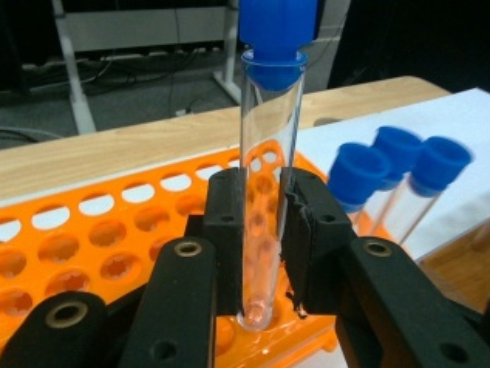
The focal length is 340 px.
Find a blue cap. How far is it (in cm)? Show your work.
Pixel: (360, 167)
Endpoints: (335, 159), (373, 189)
Span in pixels = √((373 − 335)² + (189 − 159)²) = 48 px
Actual span ≈ 1.5 cm
Distance from the camera = focal length × actual span ÷ span in pixels = 340 × 1.5 ÷ 48 = 10.6 cm
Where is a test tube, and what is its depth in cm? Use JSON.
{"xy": [445, 156], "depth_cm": 11.9}
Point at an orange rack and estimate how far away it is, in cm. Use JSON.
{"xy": [79, 238], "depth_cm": 16.0}
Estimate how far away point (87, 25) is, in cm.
138.9
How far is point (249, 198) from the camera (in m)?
0.080
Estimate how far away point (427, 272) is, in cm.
20.5
